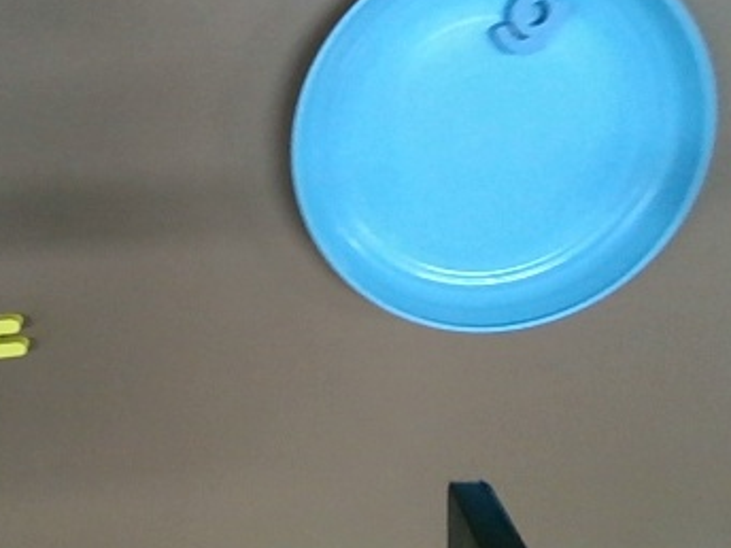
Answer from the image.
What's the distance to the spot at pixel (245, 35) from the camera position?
379mm
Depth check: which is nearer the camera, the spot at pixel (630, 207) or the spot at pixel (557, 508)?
the spot at pixel (630, 207)
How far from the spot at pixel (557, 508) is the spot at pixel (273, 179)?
275mm
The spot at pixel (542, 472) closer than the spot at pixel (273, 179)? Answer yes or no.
no
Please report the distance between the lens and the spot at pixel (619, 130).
418mm
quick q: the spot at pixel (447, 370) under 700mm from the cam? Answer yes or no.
yes
